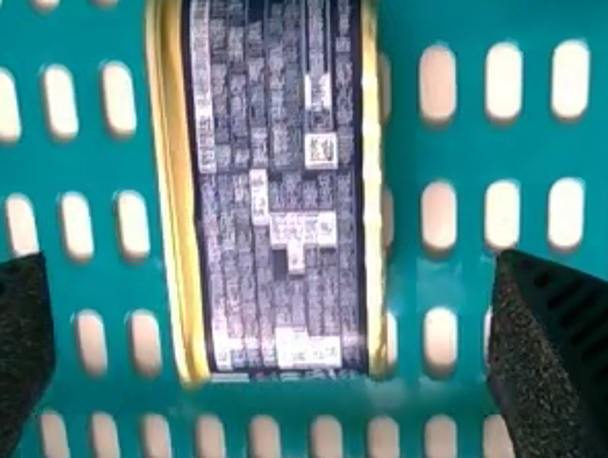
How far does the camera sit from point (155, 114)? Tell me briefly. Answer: Looks like 188 millimeters.
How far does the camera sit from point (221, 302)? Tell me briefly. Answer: Looks like 194 millimeters.
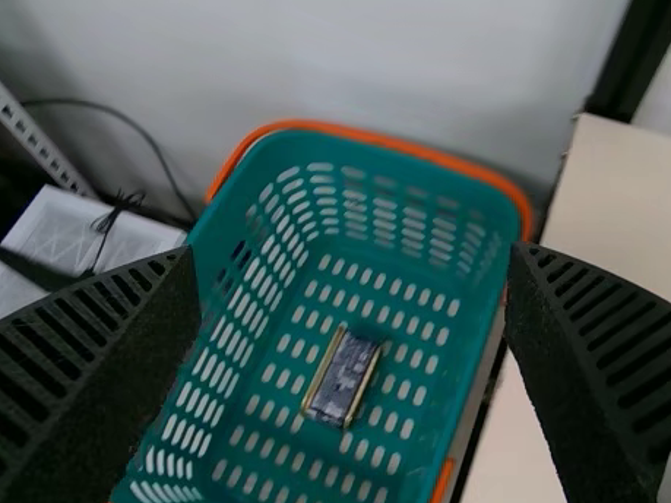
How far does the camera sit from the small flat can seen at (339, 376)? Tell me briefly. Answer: Looks like 585 millimeters.
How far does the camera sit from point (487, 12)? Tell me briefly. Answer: Looks like 510 millimeters.
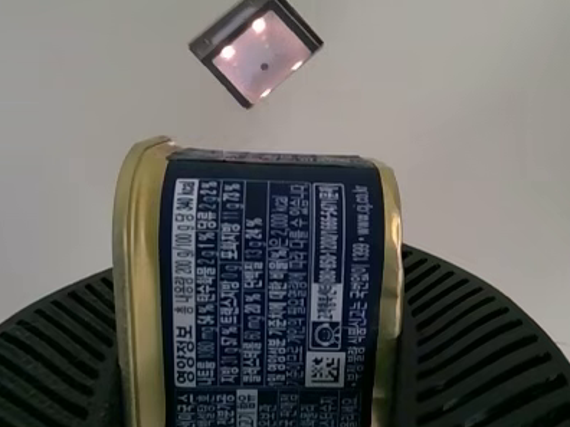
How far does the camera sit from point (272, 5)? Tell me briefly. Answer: Looks like 335 millimeters.
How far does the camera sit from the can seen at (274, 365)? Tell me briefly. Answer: Looks like 97 millimeters.
